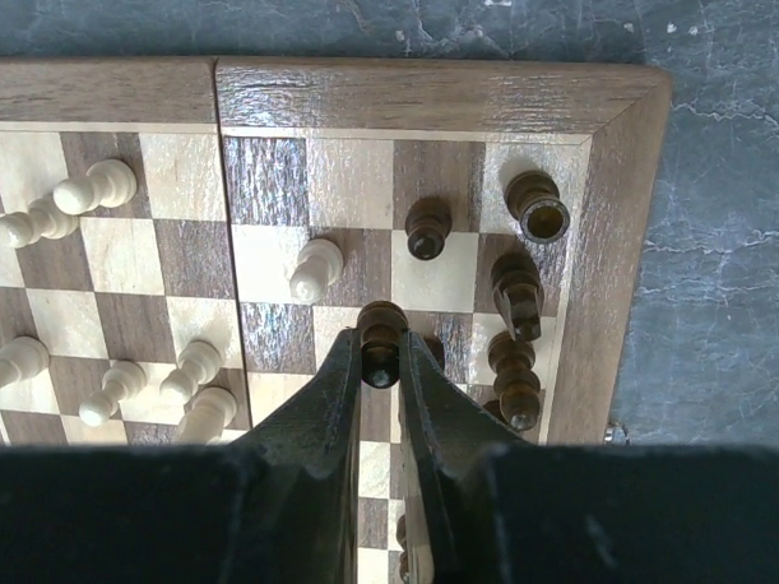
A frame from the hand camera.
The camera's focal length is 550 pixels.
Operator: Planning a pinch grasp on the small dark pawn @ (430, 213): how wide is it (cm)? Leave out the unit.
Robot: 1.4
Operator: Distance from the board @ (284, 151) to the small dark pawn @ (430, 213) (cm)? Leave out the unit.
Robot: 5.3
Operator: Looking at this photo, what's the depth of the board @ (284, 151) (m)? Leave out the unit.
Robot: 0.185
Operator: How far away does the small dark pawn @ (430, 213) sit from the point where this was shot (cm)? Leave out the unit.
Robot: 17.8
